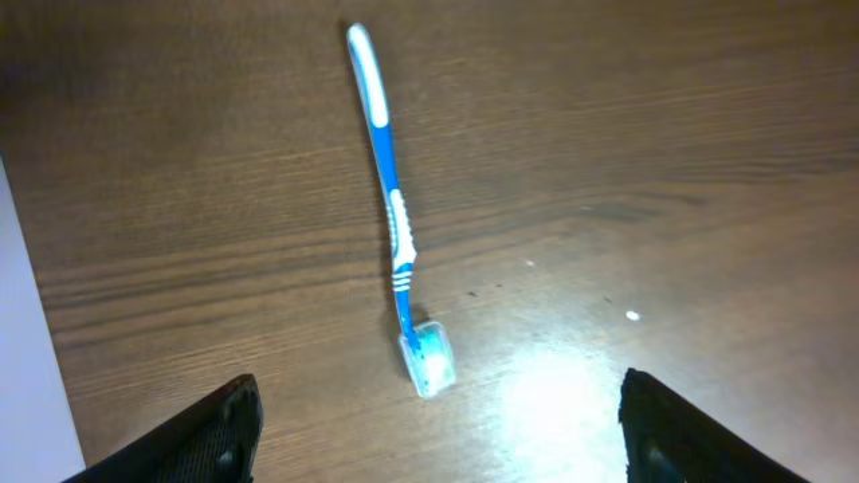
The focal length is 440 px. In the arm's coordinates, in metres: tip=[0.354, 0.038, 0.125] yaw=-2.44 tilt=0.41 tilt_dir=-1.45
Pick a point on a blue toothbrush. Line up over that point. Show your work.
Blue toothbrush: pixel (427, 354)
Spot straight below the gripper: (365, 283)
Offset right in the image ≈ 0.030 m
Offset up in the image ≈ -0.036 m
Image right, in the arm's axes = (cos(yaw), sin(yaw)) = (cos(-2.44), sin(-2.44)) = (-0.764, -0.645)
Image up, in the arm's axes = (-sin(yaw), cos(yaw)) = (0.645, -0.764)
Move = offset right × image right + offset up × image up = 0.030 × (-0.764, -0.645) + (-0.036) × (0.645, -0.764) = (-0.046, 0.008) m
Goal = tip + move = (0.354, 0.038) + (-0.046, 0.008) = (0.308, 0.046) m
Length of the move = √((-0.046)² + 0.008²) = 0.047 m
Already lined up (within 0.02 m)? 0.047 ≥ 0.02, so no
